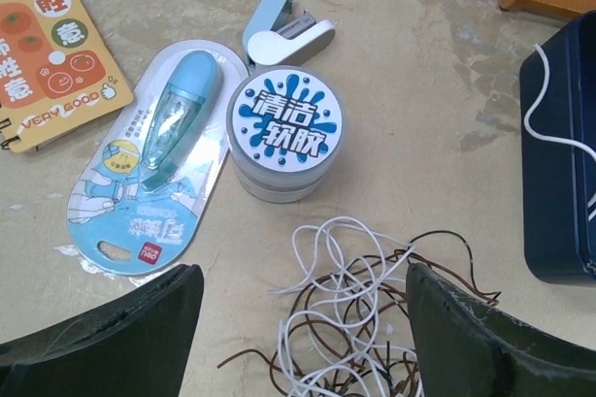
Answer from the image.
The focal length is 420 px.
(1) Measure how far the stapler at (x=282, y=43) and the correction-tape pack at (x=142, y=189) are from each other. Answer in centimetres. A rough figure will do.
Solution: I get 13 centimetres.
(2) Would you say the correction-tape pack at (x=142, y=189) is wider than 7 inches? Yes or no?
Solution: No
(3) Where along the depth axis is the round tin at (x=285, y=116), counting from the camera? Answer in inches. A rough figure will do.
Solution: Maybe 9 inches.
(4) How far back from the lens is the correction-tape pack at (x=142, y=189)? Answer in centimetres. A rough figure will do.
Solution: 27 centimetres, roughly.
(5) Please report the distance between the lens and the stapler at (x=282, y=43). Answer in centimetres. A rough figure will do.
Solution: The camera is 28 centimetres from the stapler at (x=282, y=43).
